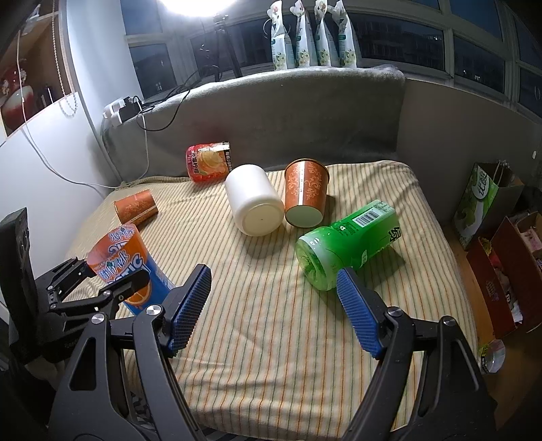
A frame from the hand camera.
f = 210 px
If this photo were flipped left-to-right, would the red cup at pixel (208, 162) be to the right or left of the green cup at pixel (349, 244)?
Right
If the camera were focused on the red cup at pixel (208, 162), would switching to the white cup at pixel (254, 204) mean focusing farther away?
No
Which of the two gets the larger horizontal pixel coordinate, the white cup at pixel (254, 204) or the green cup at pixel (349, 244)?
The green cup
